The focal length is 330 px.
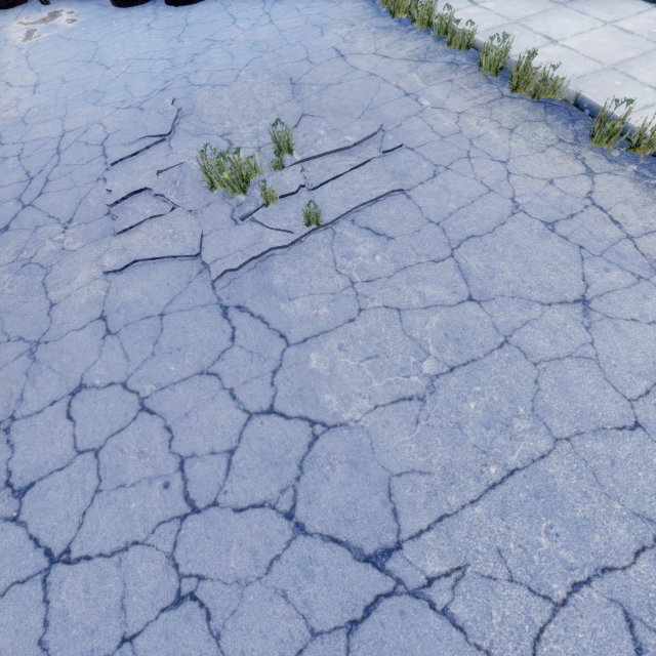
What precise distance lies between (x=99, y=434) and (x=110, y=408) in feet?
0.69

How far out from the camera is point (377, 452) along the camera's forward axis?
2385 mm

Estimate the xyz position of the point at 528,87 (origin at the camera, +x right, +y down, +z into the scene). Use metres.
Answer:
(2.72, -3.26, 4.45)

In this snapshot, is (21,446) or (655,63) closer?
(21,446)

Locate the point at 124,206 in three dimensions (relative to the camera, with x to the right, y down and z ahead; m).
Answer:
(-2.52, -1.51, 4.07)

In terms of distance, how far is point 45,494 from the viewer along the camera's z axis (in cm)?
247

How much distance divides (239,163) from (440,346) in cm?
306

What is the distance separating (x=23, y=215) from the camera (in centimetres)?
425

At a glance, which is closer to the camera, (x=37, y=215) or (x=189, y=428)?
(x=189, y=428)

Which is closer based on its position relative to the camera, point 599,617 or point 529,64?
point 599,617

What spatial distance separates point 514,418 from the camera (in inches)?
94.7

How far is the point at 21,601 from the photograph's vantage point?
2.15 metres

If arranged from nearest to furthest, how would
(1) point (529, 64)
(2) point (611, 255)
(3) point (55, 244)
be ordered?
(2) point (611, 255), (3) point (55, 244), (1) point (529, 64)

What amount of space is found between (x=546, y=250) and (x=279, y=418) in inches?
115

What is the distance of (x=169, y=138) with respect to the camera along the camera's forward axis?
4816mm

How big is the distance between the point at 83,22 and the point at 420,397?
1151 cm

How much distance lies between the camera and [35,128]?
5398 millimetres

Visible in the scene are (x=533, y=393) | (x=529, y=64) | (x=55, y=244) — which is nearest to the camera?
(x=533, y=393)

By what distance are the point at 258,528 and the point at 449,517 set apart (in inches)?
50.0

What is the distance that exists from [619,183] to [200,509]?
5.00 m

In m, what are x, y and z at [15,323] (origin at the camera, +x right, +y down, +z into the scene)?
(-3.19, -0.05, 3.35)

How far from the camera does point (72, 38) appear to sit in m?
7.35

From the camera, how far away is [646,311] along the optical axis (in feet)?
8.92
